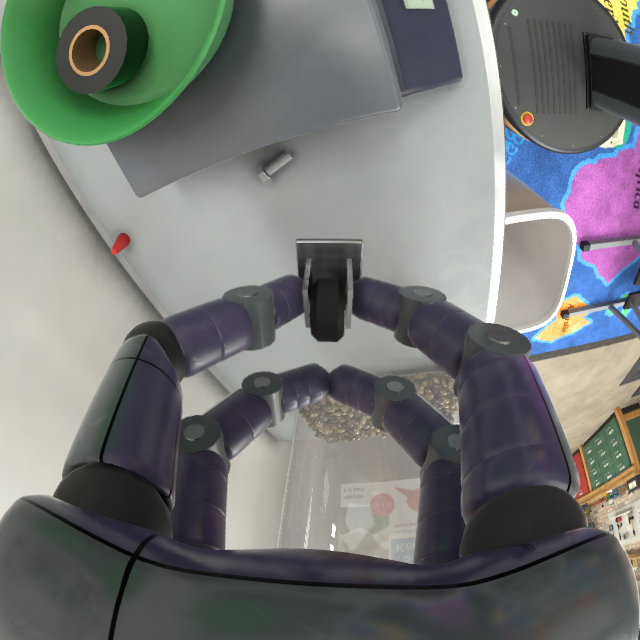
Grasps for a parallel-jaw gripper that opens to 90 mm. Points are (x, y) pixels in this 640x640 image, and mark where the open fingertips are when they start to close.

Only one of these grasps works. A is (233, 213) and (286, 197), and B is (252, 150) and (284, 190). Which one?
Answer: B

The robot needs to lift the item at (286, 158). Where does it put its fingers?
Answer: [[247, 173], [305, 155]]

